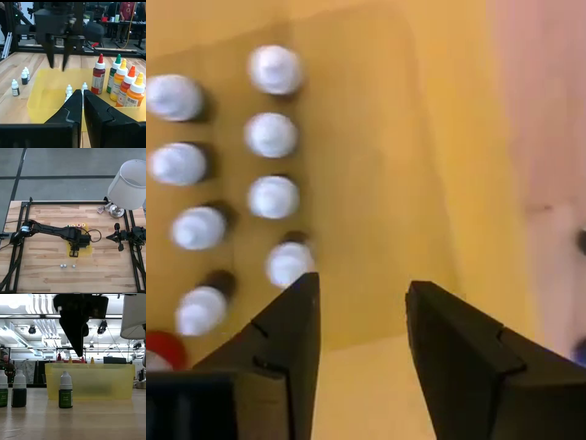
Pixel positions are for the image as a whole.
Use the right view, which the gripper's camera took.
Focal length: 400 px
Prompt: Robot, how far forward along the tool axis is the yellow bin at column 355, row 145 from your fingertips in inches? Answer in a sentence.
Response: The forward offset of the yellow bin at column 355, row 145 from the gripper's fingertips along the tool axis is 3.9 inches.

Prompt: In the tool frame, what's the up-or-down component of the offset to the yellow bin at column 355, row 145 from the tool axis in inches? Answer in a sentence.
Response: To bring the jaws onto the yellow bin at column 355, row 145 vertically in the wrist view, the gripper should travel 1.0 inches up.

